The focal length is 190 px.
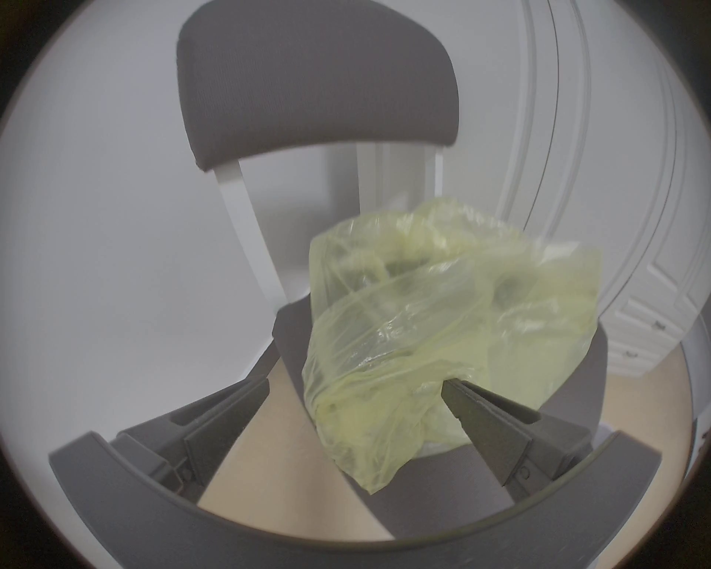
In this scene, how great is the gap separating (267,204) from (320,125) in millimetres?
386

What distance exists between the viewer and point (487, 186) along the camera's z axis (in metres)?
0.32

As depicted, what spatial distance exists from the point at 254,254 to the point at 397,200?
0.36m

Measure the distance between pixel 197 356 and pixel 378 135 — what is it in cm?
56.2

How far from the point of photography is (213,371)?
404 millimetres

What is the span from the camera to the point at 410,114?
19.4cm

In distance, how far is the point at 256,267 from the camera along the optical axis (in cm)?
20.1

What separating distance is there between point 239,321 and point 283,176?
0.42 metres

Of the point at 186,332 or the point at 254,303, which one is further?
the point at 254,303

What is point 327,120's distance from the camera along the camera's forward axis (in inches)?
6.00

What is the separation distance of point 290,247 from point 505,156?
0.62 meters

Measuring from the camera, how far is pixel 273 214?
50.0 cm

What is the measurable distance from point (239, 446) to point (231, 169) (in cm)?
69.4

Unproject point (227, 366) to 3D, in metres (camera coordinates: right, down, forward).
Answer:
(-0.356, 0.225, 0.448)

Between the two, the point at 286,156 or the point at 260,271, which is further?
the point at 286,156

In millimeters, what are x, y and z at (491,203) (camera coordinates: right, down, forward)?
(291, -177, 337)

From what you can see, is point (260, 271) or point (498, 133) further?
point (498, 133)

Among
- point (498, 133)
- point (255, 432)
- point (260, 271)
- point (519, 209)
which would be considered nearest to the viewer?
point (260, 271)

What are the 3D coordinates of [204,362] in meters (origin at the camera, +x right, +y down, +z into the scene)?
(-0.375, 0.189, 0.379)

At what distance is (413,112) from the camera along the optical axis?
0.639 feet

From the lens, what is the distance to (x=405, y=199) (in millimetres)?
422

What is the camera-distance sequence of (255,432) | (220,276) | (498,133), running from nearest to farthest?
(498,133) → (220,276) → (255,432)

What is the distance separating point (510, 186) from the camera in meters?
0.29
